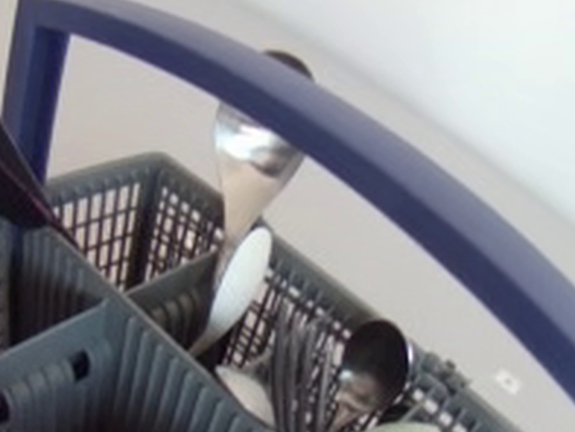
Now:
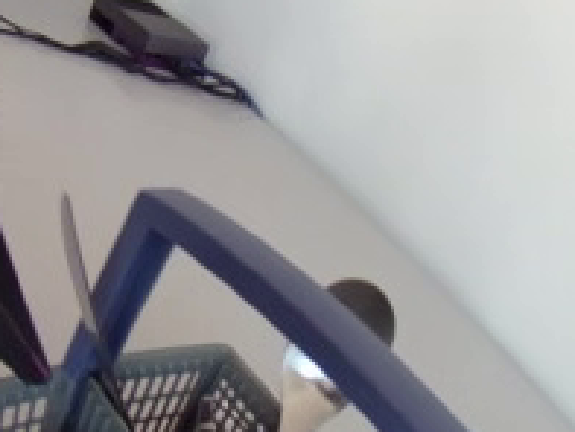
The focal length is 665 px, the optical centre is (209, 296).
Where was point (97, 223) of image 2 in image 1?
hidden
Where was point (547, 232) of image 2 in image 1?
[484, 21]
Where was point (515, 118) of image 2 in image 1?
out of view
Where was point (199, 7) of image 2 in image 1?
out of view
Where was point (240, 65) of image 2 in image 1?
out of view
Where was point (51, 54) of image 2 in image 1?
out of view
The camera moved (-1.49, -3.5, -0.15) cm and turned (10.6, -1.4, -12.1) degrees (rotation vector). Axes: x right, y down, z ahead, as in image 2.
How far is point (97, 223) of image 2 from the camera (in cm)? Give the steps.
Same point in image 1: hidden, so can't triangulate
Estimated depth ~ 58.4 cm
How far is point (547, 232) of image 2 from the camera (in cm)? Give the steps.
Same point in image 1: (484, 21)
Lens distortion: too large to triangulate
Estimated depth ~ 63.9 cm
